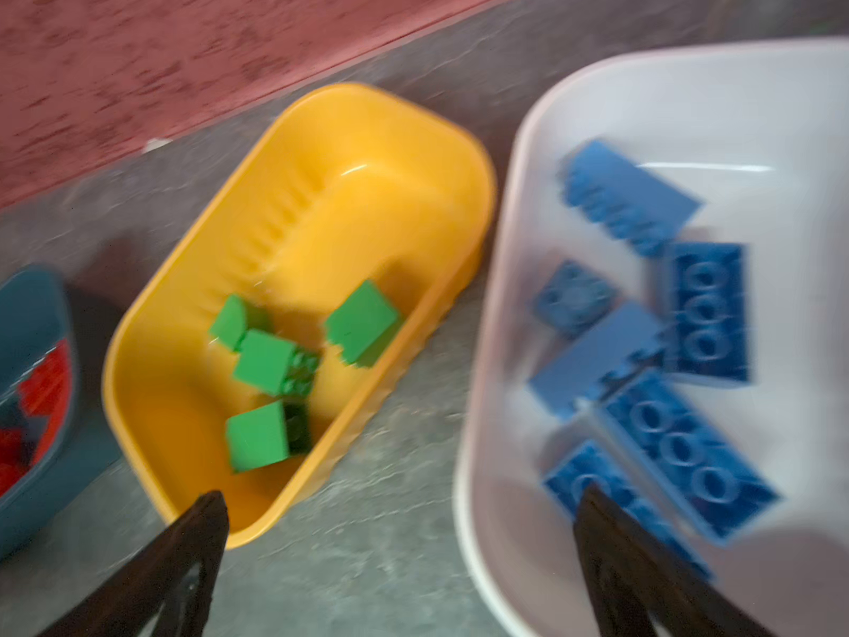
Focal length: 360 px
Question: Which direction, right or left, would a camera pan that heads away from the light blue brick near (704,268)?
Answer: Left.

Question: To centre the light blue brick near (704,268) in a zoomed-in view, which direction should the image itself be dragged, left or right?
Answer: Left.

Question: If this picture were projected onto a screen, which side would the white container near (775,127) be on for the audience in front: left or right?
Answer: Right.

